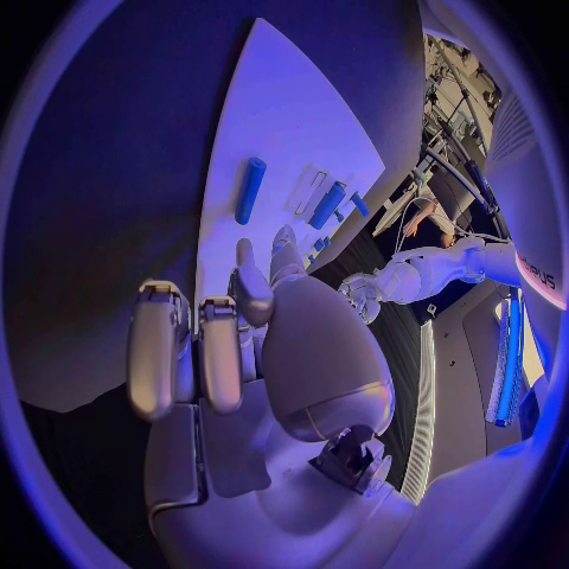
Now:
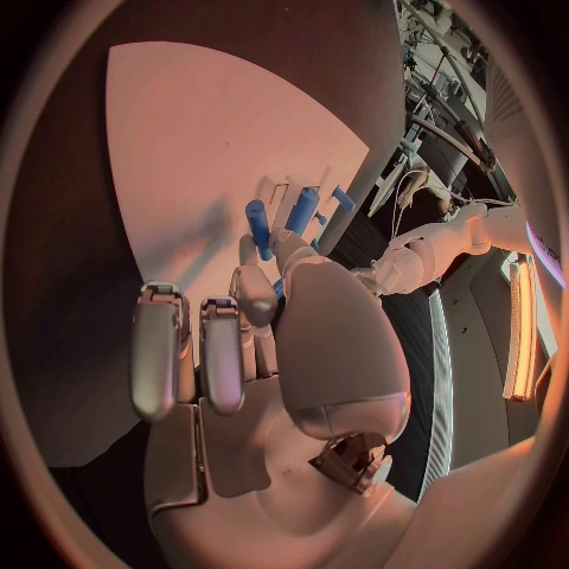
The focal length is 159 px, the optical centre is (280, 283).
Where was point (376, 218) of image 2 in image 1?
[379, 239]
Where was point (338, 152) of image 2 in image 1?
[362, 163]
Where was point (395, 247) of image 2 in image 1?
[397, 260]
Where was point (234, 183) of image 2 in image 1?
[292, 158]
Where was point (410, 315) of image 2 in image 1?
[401, 339]
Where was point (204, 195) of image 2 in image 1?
[272, 157]
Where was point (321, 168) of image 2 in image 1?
[348, 172]
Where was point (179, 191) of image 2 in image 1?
[259, 146]
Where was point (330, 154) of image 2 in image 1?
[356, 162]
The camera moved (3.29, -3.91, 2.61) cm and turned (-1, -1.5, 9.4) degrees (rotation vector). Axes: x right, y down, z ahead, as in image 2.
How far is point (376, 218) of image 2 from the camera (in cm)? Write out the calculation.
Match in image 1: (379, 239)
Lens distortion: too large to triangulate
Estimated depth ~ 218.2 cm
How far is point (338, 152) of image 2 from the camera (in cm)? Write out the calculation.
Match in image 1: (362, 163)
Lens distortion: too large to triangulate
Estimated depth ~ 18.1 cm
